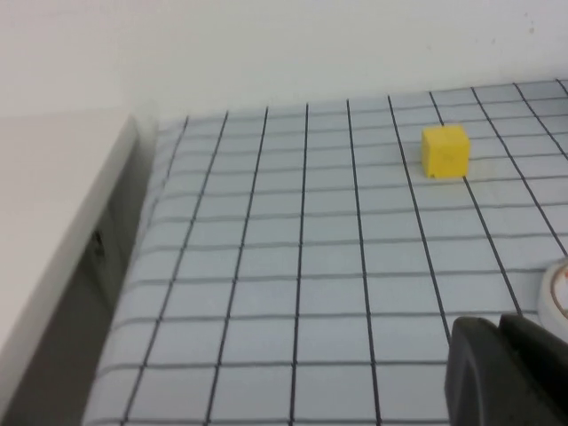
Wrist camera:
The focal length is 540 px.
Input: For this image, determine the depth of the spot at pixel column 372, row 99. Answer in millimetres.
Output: 659 millimetres.
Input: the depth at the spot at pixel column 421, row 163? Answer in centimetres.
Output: 52 centimetres, roughly.
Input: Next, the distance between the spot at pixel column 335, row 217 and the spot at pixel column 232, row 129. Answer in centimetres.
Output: About 22 centimetres.
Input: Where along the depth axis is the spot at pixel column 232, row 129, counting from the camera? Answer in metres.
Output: Somewhere near 0.63 metres.
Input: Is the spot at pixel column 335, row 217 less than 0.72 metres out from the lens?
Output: yep
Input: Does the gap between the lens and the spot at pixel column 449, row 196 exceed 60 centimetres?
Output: nope
